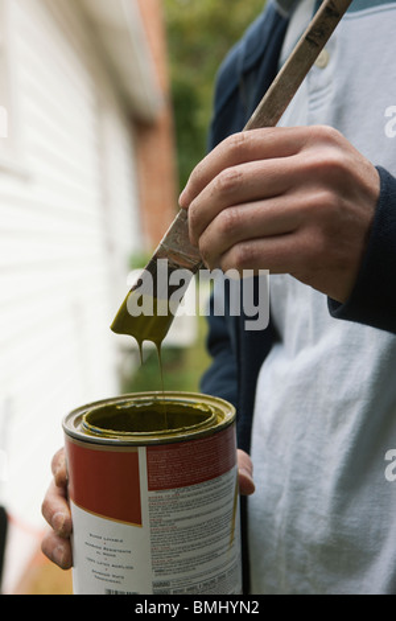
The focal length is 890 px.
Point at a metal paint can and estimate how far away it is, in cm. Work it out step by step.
Pixel: (153, 496)
Edge pixels: (145, 393), (164, 593)
Size in pixels = sqrt((164 - 145)^2 + (593 - 393)^2) = 201 px
Real size: about 12.3 cm
Distance = focal length * real size / size in pixels = 890 * 12.3 / 201 = 54.5 cm
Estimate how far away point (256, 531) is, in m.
0.714
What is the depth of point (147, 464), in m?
0.532
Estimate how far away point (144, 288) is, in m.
0.550
